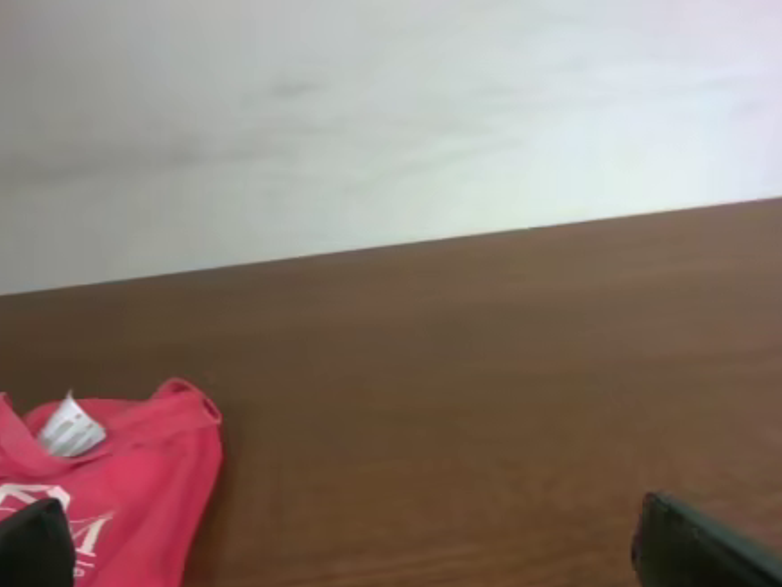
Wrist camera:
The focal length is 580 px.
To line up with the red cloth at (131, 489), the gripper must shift left.
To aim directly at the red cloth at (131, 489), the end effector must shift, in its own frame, down.
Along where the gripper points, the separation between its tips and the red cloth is 16.5 centimetres.
